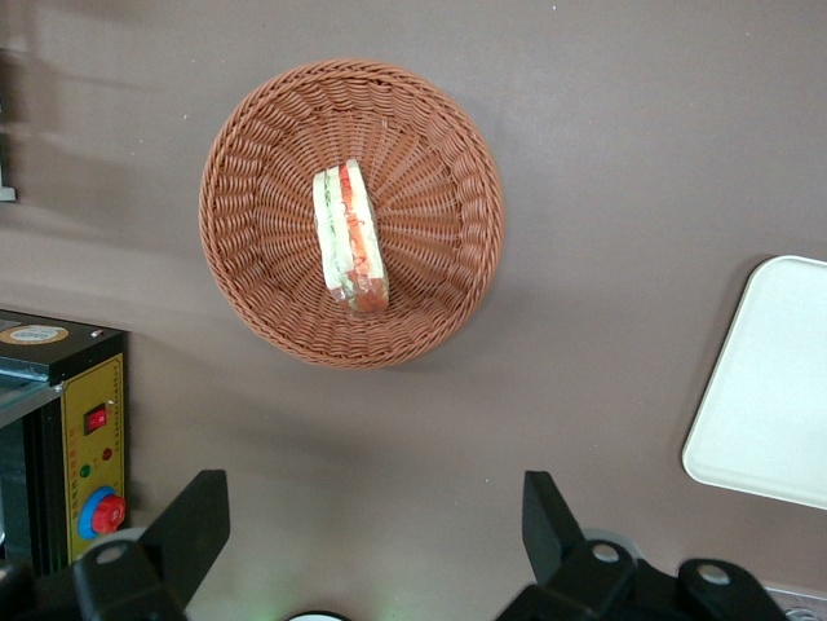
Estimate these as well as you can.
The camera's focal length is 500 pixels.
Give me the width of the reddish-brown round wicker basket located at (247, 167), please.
It measures about 29.1 cm.
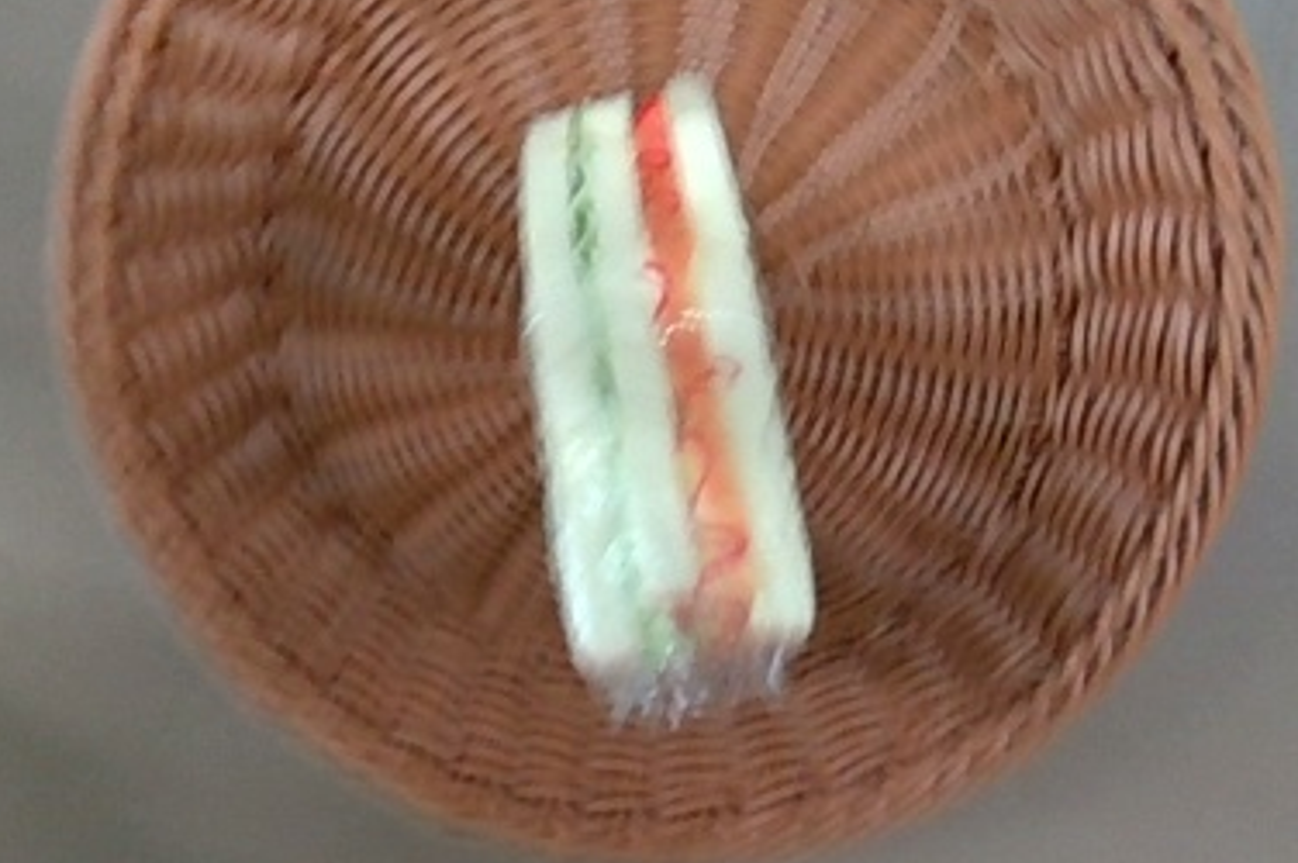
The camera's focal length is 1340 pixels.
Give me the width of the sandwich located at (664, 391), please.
It measures about 5.2 cm.
